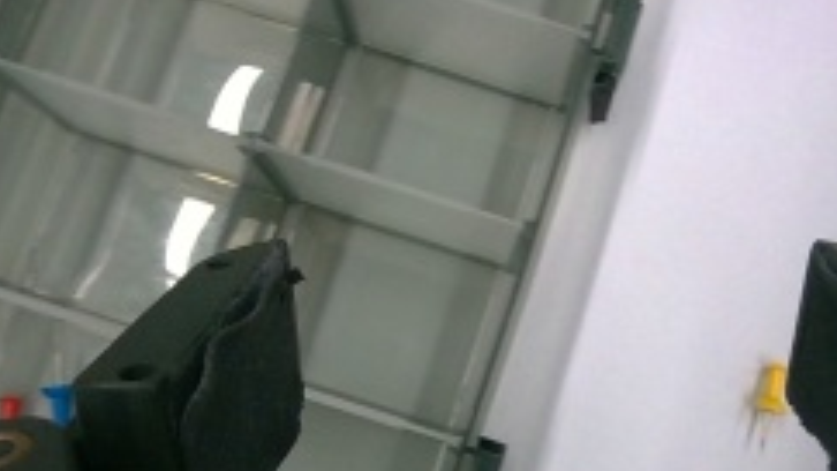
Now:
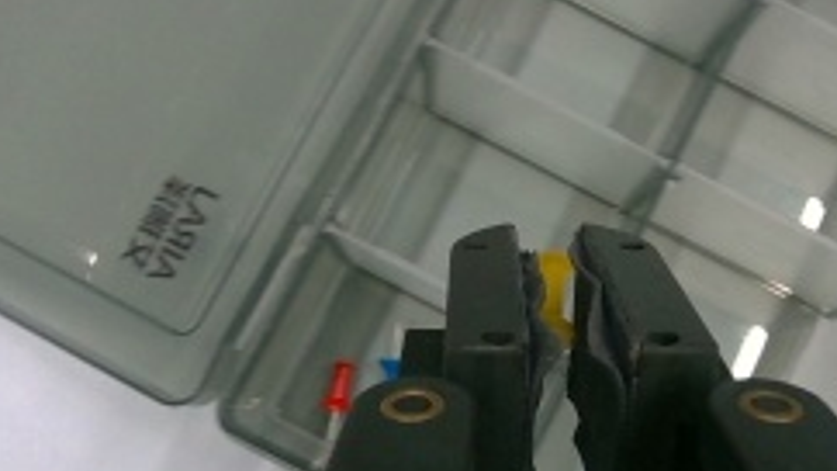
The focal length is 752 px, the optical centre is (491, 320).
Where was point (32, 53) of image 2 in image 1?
out of view
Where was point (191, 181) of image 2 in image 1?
out of view
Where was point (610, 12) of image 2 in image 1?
[246, 1]
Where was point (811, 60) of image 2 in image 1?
[420, 14]
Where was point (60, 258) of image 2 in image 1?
out of view
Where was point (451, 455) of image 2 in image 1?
on the gripper
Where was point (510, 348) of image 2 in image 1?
on the gripper
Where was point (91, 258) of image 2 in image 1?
out of view
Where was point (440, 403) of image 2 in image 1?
on the gripper
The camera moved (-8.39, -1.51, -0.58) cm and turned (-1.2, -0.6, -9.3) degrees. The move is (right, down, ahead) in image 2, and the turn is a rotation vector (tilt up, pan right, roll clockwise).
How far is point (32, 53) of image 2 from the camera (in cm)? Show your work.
Match in image 1: out of view, so can't triangulate
Estimated depth ≈ 20.3 cm
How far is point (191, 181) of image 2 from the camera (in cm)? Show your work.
Match in image 1: out of view, so can't triangulate
Estimated depth ≈ 18.8 cm
